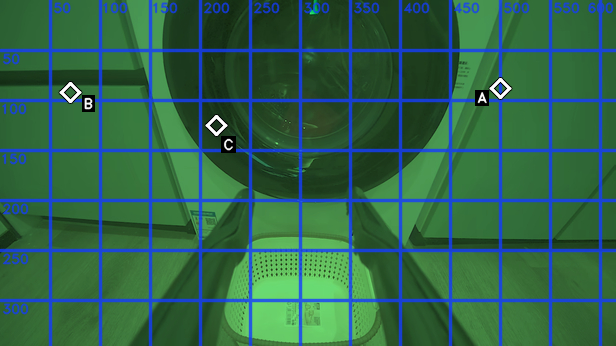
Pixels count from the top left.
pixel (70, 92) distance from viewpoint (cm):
45
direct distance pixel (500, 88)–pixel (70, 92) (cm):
82
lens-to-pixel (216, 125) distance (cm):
45
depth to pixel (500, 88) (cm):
42
